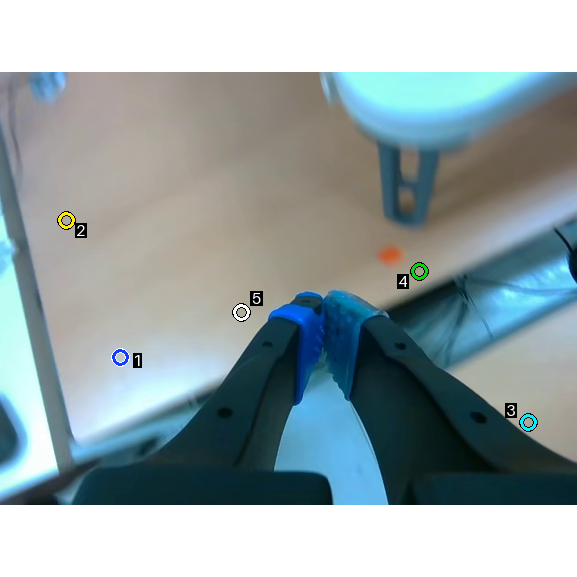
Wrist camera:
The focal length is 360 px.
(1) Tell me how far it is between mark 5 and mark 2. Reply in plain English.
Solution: Estimated: 321 mm.
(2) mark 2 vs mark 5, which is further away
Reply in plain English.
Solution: Mark 2 sits farther back.
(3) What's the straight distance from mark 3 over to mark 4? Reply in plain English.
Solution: Around 181 mm.
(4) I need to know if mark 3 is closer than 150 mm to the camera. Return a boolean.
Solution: False
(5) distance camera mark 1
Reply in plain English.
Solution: Looks like 471 mm.
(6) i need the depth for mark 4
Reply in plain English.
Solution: Roughly 402 mm.
